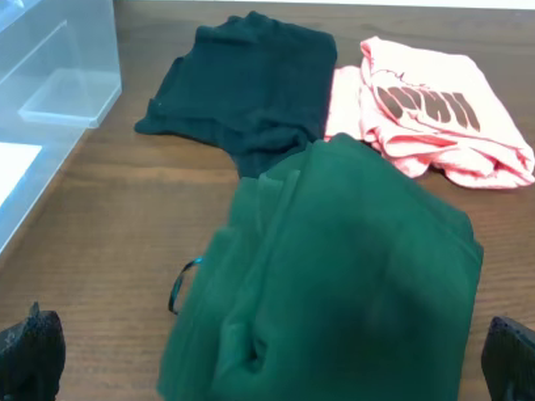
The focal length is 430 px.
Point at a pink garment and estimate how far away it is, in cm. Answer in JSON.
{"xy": [415, 104], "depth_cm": 32.3}
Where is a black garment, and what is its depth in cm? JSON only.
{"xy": [240, 101], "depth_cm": 36.3}
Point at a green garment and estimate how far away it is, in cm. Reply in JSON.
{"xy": [316, 345], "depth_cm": 16.9}
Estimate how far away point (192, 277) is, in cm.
26.1
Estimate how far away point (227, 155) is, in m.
0.343
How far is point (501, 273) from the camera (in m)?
0.273
